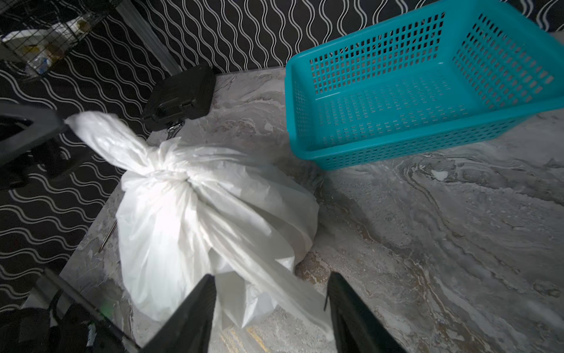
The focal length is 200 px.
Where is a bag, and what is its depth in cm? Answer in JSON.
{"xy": [212, 214], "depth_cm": 15.4}
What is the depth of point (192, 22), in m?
0.635
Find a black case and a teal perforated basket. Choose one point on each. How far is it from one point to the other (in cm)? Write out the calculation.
Black case: at (181, 96), depth ≈ 62.3 cm
Teal perforated basket: at (433, 80), depth ≈ 41.0 cm
Offset across the image ≈ 62.9 cm
Depth offset = 62.3 - 41.0 = 21.3 cm
Total distance = √(offset across the image² + depth offset²) = √(62.9² + 21.3²) = 66.4 cm
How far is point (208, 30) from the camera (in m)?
0.637
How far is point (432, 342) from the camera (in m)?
0.240
